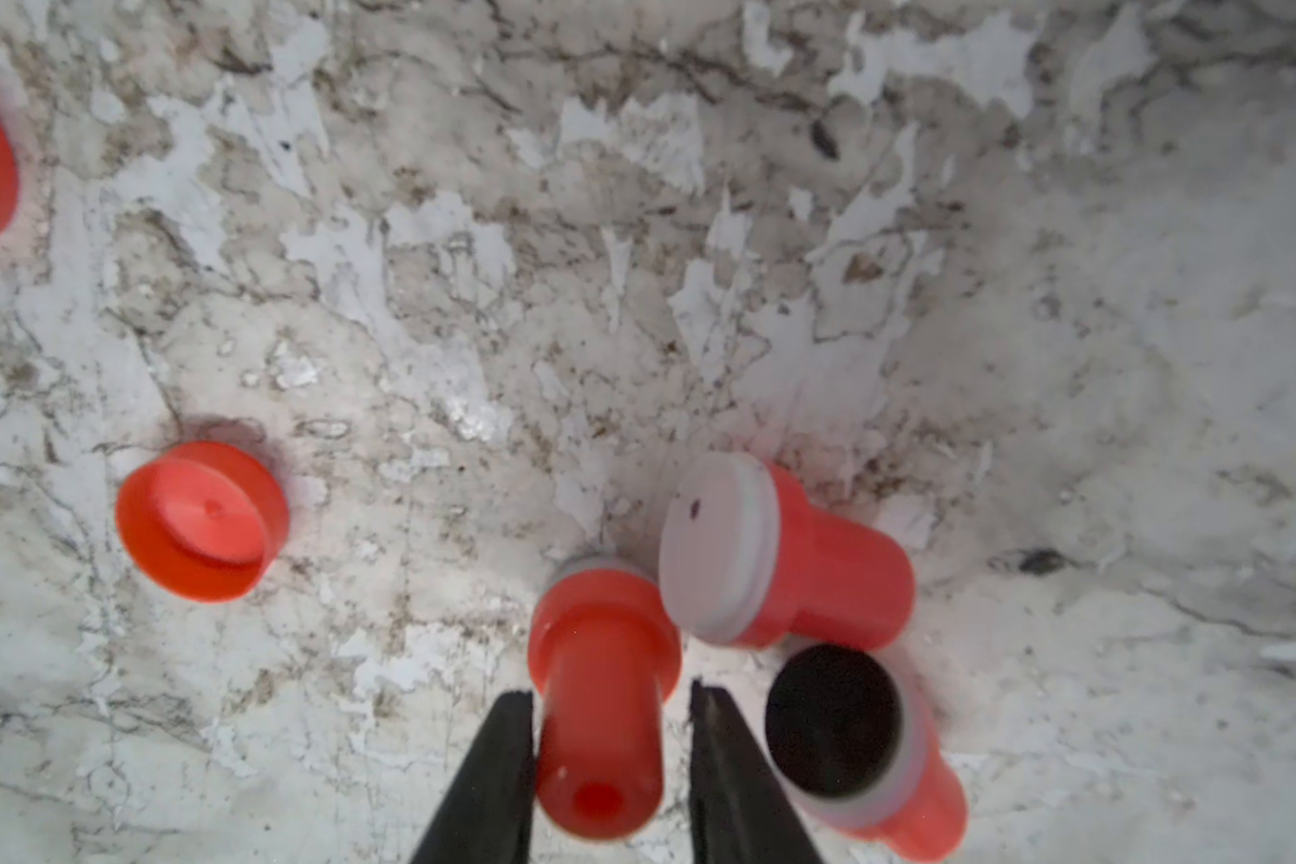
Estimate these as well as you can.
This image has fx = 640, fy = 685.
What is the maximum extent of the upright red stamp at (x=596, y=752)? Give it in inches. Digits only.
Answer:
1.5
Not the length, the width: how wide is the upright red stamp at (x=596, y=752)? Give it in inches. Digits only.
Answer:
0.7
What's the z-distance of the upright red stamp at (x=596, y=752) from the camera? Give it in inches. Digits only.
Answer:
3.1
